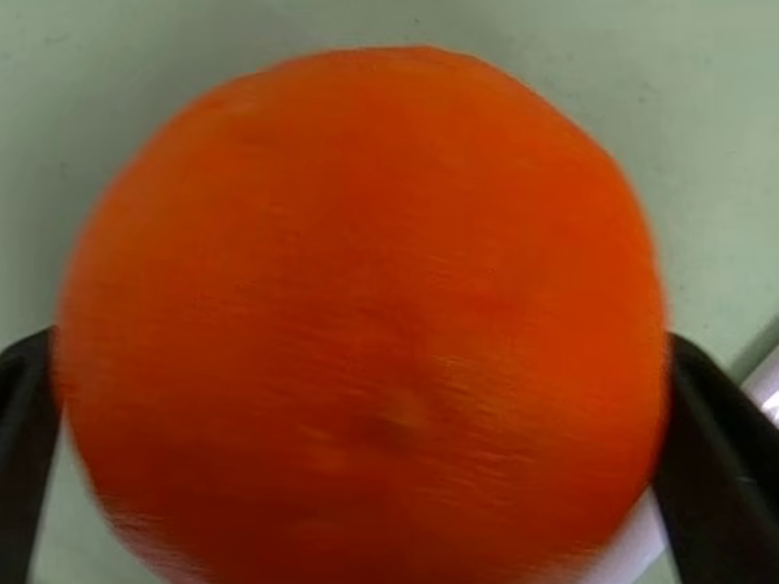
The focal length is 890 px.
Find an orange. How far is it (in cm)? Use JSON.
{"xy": [361, 331], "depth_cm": 7.8}
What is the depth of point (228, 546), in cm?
8.5
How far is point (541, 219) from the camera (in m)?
0.081
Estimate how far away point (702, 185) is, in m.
0.143
